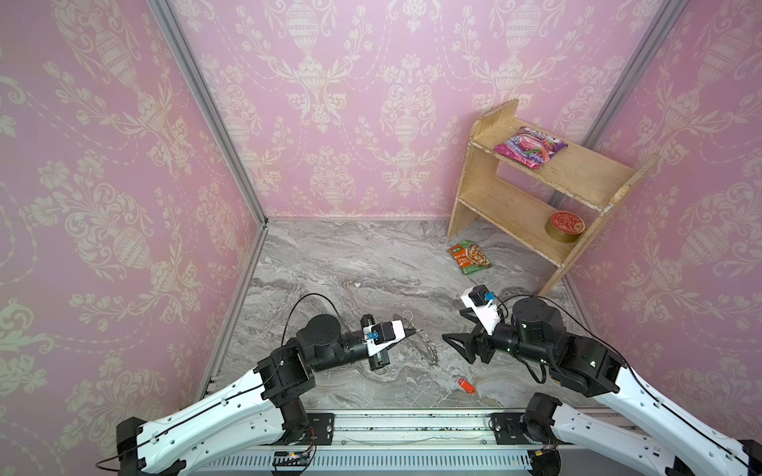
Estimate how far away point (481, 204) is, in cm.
98.5
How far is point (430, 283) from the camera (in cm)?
103.5
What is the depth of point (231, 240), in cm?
105.6
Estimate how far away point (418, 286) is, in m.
1.027
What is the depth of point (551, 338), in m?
0.477
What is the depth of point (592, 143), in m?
0.966
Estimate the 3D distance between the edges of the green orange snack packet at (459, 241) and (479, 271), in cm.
14.4
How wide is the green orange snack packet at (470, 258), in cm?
12.5
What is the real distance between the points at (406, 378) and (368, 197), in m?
0.688
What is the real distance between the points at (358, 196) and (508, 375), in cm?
81.6
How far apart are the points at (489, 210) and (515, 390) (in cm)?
54.0
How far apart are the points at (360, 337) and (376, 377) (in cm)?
34.7
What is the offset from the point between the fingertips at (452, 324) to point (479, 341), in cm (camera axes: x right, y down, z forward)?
2.8, 0.6, -10.5
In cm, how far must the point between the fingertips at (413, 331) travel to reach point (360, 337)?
11.8
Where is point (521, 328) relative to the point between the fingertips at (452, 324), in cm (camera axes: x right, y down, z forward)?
8.1, -3.6, -16.5
